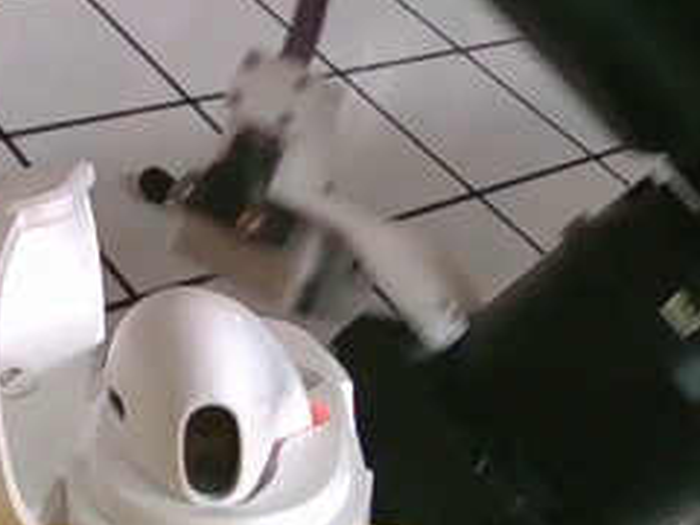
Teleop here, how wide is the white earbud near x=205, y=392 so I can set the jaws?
approximately 1.3 cm

